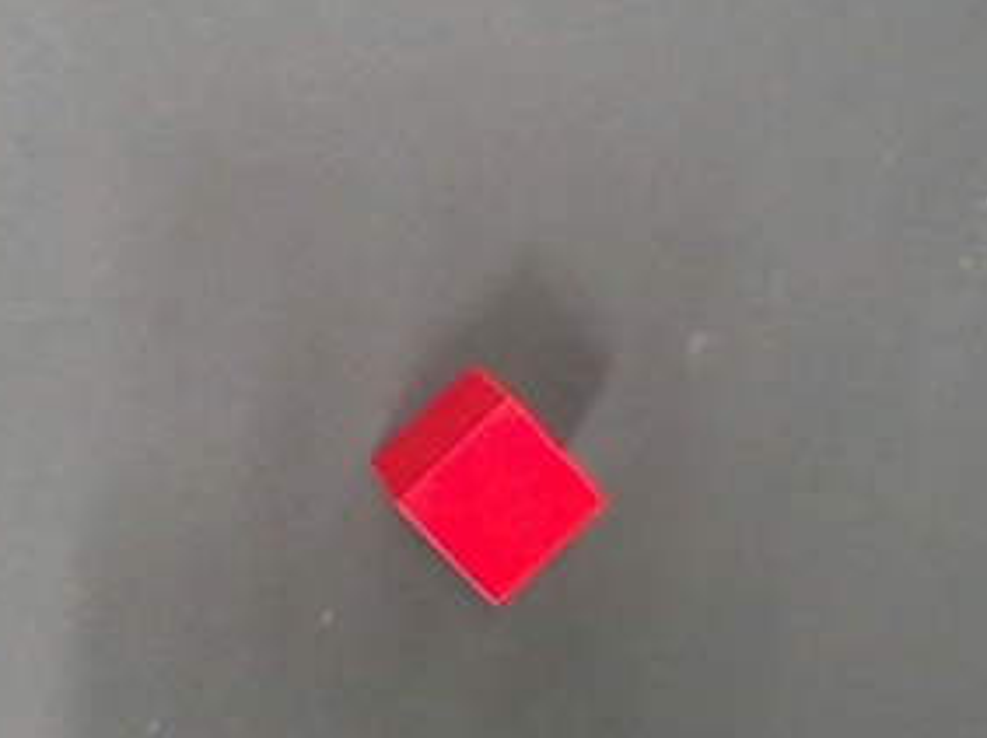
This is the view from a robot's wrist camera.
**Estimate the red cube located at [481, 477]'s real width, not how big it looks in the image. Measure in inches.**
I'd estimate 1.8 inches.

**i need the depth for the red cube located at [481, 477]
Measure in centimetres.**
29.4 centimetres, roughly.

